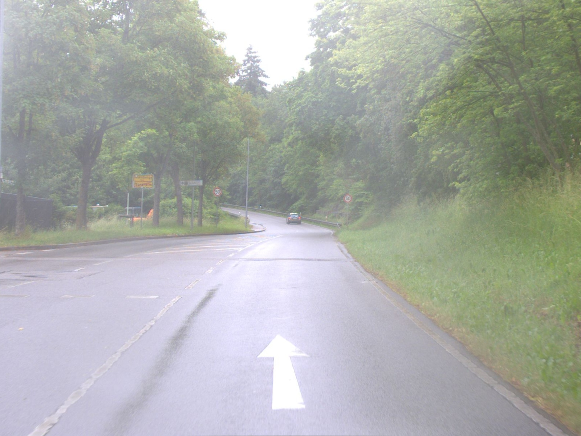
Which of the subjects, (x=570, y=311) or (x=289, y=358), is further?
(x=570, y=311)

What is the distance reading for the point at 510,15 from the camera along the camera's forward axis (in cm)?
3150

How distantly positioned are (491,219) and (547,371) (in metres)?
24.4

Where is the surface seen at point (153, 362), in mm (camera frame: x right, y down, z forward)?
(-1293, 1344, 11691)

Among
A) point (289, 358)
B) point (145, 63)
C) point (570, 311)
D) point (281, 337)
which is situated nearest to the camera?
point (289, 358)

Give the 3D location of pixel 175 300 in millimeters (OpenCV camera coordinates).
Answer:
(-1692, 1209, 18398)

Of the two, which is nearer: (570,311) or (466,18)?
(570,311)

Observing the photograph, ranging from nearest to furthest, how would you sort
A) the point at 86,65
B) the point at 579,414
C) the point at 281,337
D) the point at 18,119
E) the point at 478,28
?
the point at 579,414 < the point at 281,337 < the point at 478,28 < the point at 18,119 < the point at 86,65

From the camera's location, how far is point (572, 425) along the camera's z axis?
27.6 ft

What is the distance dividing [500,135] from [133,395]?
29862 mm

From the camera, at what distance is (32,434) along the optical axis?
26.3ft

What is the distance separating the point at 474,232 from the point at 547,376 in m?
24.9

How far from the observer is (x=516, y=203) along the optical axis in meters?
32.5

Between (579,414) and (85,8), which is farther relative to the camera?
(85,8)

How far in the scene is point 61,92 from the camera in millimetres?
41738

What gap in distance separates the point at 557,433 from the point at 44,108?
3445 cm

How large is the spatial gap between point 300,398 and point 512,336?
4.56 m

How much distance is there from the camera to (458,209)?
44620 millimetres

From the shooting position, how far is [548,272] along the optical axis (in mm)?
21344

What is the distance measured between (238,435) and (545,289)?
1196 cm

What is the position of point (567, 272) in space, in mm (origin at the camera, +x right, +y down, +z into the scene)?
(4570, 892, 20588)

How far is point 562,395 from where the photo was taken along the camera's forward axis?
9.53 metres

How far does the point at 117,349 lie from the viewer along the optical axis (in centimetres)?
1254
